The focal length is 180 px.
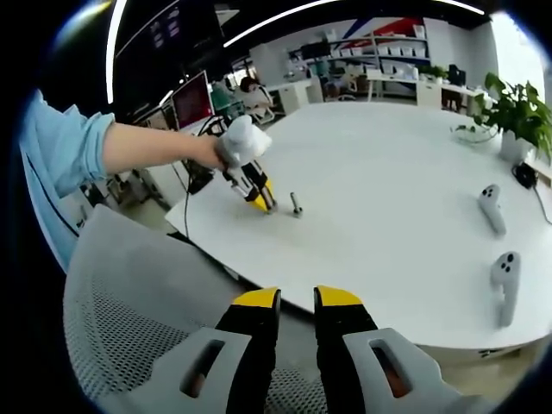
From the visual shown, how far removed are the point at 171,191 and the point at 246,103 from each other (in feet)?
5.37

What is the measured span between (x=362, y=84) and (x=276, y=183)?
4.77m

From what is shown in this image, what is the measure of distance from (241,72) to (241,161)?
20.724 ft

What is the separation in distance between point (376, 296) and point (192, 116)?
100.2 cm

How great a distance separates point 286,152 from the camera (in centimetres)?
63.5

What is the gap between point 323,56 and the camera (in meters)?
2.87

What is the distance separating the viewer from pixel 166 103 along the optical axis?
396.3cm

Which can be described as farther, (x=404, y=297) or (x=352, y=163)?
(x=352, y=163)

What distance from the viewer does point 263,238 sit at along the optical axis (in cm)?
36.9

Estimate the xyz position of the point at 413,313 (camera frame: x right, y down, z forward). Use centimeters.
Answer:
(17.6, 15.0, 18.0)

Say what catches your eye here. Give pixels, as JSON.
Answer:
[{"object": "potted plant", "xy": [517, 109]}]

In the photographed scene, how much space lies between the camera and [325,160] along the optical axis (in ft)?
1.72

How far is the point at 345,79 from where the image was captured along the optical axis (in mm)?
3613

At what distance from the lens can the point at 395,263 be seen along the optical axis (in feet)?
0.81

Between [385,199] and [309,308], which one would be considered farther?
[385,199]

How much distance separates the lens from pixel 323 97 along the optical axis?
11.830 ft

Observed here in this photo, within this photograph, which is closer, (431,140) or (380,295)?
(380,295)

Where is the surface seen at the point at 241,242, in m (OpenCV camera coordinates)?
(-0.102, 0.076, 0.376)
